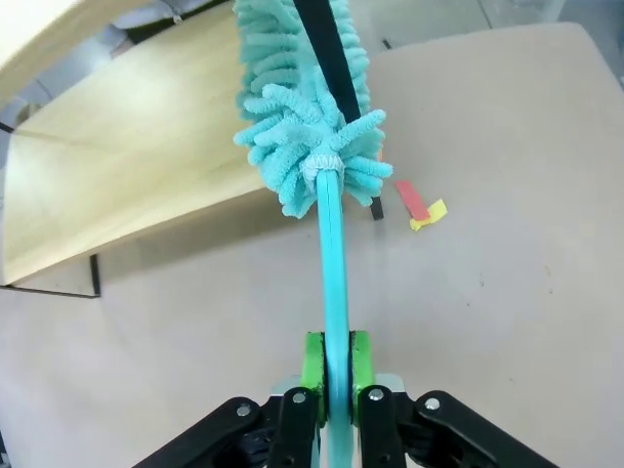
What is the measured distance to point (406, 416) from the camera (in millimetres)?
95

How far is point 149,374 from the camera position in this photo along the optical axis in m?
0.45

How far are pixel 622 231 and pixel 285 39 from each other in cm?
37.2

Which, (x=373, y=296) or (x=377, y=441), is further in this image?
(x=373, y=296)

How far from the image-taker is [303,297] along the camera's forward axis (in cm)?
39.8

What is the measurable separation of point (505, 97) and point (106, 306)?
0.60 metres

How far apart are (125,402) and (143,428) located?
4.7 cm

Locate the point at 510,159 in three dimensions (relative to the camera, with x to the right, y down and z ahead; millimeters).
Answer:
(209, -80, 351)

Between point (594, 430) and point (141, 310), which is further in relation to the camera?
point (141, 310)

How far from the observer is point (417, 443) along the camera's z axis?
0.09 meters

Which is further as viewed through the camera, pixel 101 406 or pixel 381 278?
pixel 101 406

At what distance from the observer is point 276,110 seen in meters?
0.17

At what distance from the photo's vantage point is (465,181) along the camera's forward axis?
0.36 meters

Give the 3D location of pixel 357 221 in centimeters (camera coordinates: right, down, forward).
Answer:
(4.8, -1.3, 39.5)

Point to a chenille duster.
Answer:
(301, 103)

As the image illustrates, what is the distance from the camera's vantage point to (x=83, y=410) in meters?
0.48

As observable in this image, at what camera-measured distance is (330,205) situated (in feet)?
0.47

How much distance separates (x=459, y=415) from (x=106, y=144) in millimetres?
364
